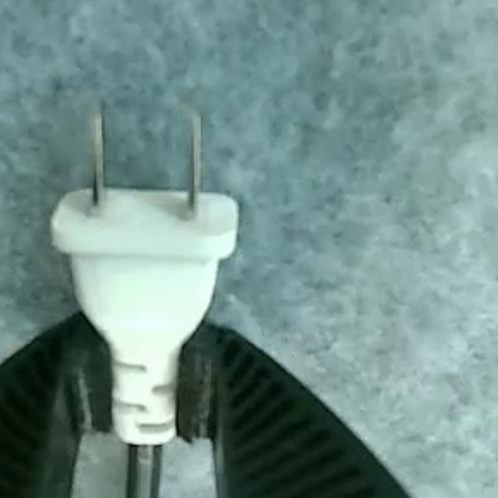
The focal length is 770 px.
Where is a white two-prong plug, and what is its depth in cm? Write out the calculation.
Location: (143, 248)
Edges: (56, 245), (211, 294)
Size in the image = √((211 − 56)² + (294 − 245)²) = 163 px
Physical size ≈ 2.1 cm
Distance from the camera = focal length × physical size / size in the image = 770 × 2.1 / 163 = 9.9 cm
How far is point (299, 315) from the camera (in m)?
0.116
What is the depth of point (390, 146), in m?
0.107
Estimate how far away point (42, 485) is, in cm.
9.0
